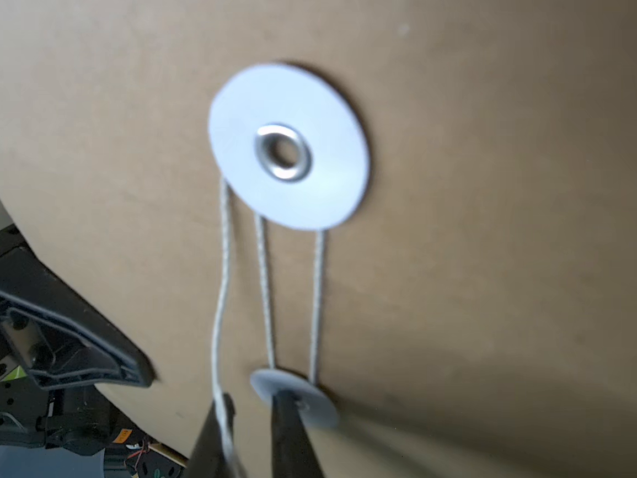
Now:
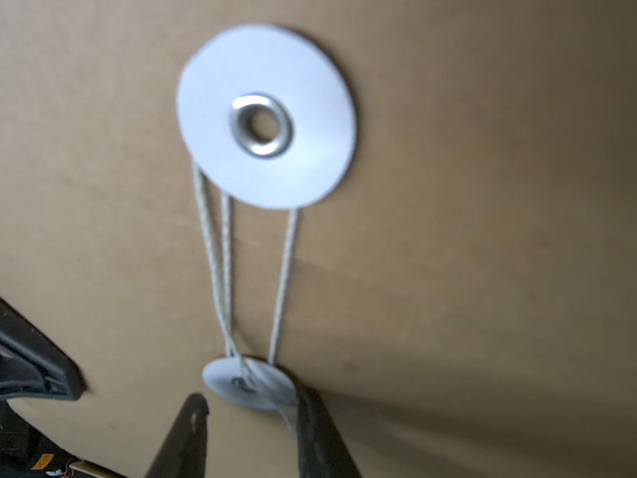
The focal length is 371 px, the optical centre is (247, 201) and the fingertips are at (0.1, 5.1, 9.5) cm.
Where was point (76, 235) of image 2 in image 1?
[139, 244]
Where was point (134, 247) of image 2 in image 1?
[187, 255]
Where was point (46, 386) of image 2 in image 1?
[122, 374]
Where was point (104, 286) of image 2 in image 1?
[164, 288]
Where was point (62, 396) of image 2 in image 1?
[136, 383]
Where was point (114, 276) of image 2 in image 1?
[172, 280]
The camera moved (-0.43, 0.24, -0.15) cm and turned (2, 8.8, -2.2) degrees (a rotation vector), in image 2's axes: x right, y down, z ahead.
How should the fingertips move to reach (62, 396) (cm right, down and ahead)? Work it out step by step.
Match in image 1: (136, 383)
Lens distortion: small
With the camera's turn undone = (136, 383) rotated by (-2, -8.8, 2.2) degrees = (60, 406)
Shift in y = 406 - 396 = 10 px
Pixels from centre = 406 - 201 = 205 px
Depth = (focal length × move down - pixels from centre × move ahead) / shift = (371 × 0.24 - 205 × (-0.15)) / 10 = (89.04 - (-30.75)) / 10 = 119.79 / 10 = 12.0 cm
Right of the camera ≈ -6.0 cm
Down from the camera ≈ 5.9 cm
Offset = (right, down, depth) - fingertips = (-6.0, 5.9, 12.0) - (0.1, 5.1, 9.5) = (-6.1, 0.8, 2.5) cm
Between the fingers? no
